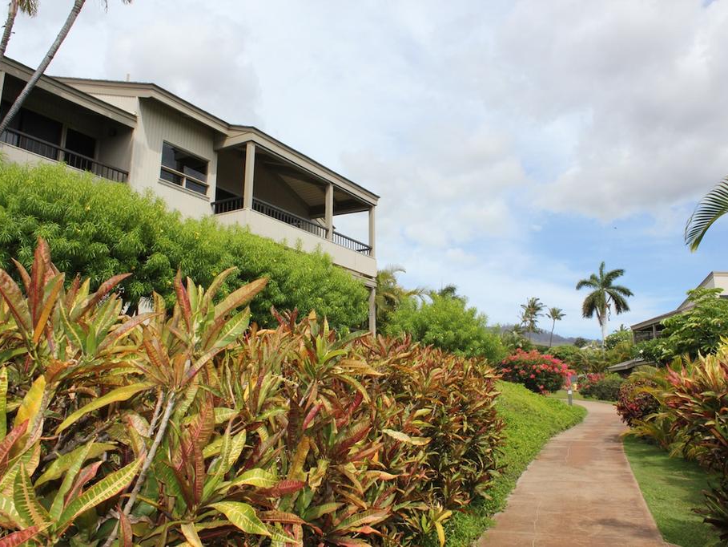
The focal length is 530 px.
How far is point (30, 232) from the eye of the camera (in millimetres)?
9282

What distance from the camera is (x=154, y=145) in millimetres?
15878

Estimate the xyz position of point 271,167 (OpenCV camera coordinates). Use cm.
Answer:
(-363, -419, 2110)

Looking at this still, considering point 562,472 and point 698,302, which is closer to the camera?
point 562,472

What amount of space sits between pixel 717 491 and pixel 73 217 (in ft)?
33.3

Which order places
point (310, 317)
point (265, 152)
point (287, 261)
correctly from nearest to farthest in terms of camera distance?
point (310, 317) < point (287, 261) < point (265, 152)

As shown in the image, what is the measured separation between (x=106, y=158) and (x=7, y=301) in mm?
15879

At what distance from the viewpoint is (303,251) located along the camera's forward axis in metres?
16.9

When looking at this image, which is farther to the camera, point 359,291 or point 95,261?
point 359,291

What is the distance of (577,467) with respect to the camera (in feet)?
30.2

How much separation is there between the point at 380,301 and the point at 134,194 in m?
20.1

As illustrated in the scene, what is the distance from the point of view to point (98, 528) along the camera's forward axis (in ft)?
4.48

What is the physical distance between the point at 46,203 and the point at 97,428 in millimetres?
9358

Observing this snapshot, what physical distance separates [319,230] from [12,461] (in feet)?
73.2

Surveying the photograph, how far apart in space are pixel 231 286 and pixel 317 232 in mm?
10885

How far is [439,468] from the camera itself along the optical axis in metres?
4.80

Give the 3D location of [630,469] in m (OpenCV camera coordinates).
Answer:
(4.49, 3.30, 8.90)

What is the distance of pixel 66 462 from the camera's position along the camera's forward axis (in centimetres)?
134

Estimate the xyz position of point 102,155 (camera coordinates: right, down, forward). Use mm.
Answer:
(-7648, -3453, 15733)

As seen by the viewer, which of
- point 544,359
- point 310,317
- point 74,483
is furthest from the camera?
point 544,359

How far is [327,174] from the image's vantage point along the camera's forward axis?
66.2 feet

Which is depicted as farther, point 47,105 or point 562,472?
point 47,105

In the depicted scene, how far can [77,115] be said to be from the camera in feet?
50.1
